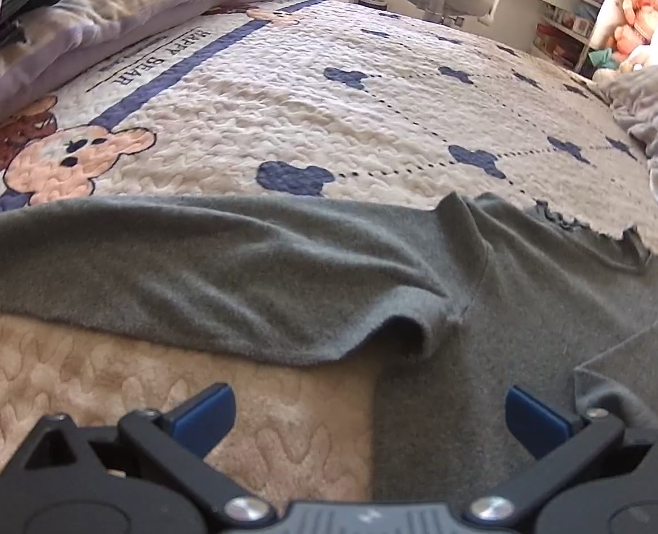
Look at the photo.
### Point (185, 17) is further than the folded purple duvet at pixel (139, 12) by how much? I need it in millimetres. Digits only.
143

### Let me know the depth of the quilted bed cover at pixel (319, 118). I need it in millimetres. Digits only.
404

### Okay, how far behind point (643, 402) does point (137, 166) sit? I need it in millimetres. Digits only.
91

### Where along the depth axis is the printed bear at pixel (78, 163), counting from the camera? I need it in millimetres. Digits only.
284

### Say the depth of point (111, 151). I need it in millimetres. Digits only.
301

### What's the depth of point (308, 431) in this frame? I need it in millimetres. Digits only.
174

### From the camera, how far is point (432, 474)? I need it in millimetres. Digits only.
163

